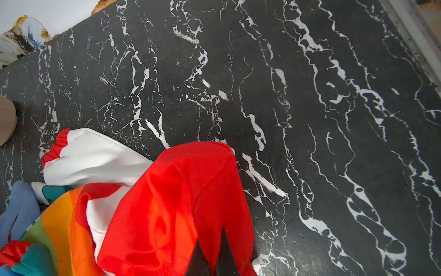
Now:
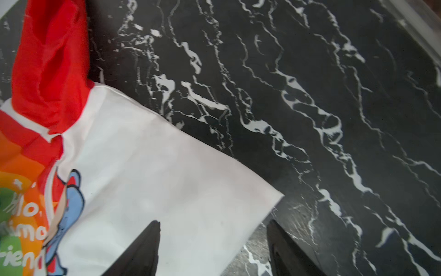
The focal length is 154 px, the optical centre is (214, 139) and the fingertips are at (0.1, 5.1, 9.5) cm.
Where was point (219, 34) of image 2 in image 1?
[289, 118]
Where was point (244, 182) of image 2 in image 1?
out of view
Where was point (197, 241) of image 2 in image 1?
out of view
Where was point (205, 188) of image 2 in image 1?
out of view
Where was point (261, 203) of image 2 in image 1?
out of view
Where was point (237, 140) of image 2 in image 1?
[292, 232]
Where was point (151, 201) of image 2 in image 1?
out of view
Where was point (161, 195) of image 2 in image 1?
out of view
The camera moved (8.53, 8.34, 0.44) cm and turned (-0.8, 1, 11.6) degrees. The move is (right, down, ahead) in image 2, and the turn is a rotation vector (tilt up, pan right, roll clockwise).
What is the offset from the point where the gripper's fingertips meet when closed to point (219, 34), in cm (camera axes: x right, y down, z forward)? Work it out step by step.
In image 1: (289, 118)
Lens distortion: small, but non-square pixels can throw off triangulation
Depth ≈ 21.0 cm
Right of the camera ≈ 0.7 cm
Down from the camera ≈ -13.3 cm
Offset = (right, down, depth) - fingertips = (0.7, -13.3, 21.0) - (0.1, 5.1, 9.5) = (0.6, -18.4, 11.5) cm
Between the fingers? no
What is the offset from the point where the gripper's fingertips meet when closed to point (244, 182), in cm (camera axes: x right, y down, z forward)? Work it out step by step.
In image 1: out of view, so can't triangulate
Depth ≈ 15.7 cm
Right of the camera ≈ 3.1 cm
Down from the camera ≈ 4.0 cm
Offset = (right, down, depth) - fingertips = (3.1, 4.0, 15.7) - (0.1, 5.1, 9.5) = (3.0, -1.1, 6.2) cm
Between the fingers? no
